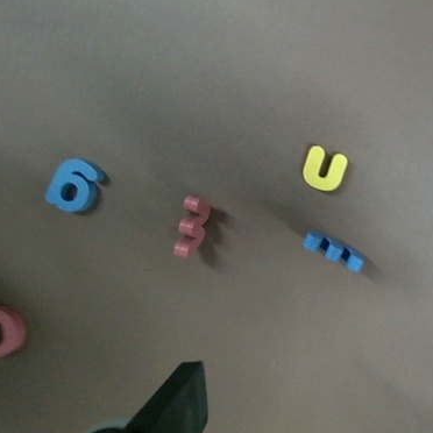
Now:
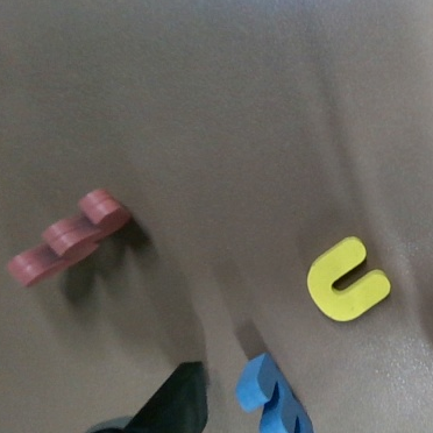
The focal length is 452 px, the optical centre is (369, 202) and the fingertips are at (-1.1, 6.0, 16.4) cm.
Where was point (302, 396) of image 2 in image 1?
[342, 239]
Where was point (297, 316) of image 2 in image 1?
[312, 202]
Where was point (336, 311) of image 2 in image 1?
[328, 185]
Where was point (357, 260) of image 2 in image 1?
[321, 154]
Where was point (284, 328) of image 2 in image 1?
[311, 211]
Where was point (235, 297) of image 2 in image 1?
[281, 213]
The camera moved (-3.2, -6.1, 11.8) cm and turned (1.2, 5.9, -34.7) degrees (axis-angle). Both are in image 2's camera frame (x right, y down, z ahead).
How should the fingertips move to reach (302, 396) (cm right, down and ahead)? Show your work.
Same point in image 1: (342, 239)
Lens distortion: small
Corrected for the turn = (342, 239) rotated by (-1.2, -5.9, 34.7) degrees = (278, 212)
Disparity in y = 212 - 396 = -184 px
Pixels from centre = 212 - 202 = 10 px
Depth = (focal length * move down - pixels from centre * move ahead) / disparity = (452 * (-6.1) - 10 * 11.8) / (-184) = (-2757.2 - 118) / (-184) = -2875.2 / (-184) = 15.6 cm
Right of the camera = (x - centre x) * depth / focal length = (302 - 369) * 15.6 / 452 = -2.3 cm
Down from the camera = (y - centre y) * depth / focal length = (396 - 202) * 15.6 / 452 = 6.7 cm
From the fingertips = (right, down, depth) - fingertips = (-2.3, 6.7, 15.6) - (-1.1, 6.0, 16.4) = (-1.2, 0.7, -0.8) cm
Between the fingers? yes
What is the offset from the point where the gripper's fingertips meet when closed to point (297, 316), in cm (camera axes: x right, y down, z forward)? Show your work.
Same point in image 1: (312, 202)
Lens distortion: small
Corrected for the turn = (312, 202) rotated by (-1.2, -5.9, 34.7) degrees = (274, 164)
Disparity in y = 164 - 316 = -152 px
Pixels from centre = 164 - 202 = -38 px
Depth = (focal length * move down - pixels from centre * move ahead) / disparity = (452 * (-6.1) - (-38) * 11.8) / (-152) = (-2757.2 - (-448.4)) / (-152) = -2308.8 / (-152) = 15.2 cm
Right of the camera = (x - centre x) * depth / focal length = (297 - 369) * 15.2 / 452 = -2.4 cm
Down from the camera = (y - centre y) * depth / focal length = (316 - 202) * 15.2 / 452 = 3.8 cm
From the fingertips = (right, down, depth) - fingertips = (-2.4, 3.8, 15.2) - (-1.1, 6.0, 16.4) = (-1.3, -2.2, -1.2) cm
Between the fingers? no
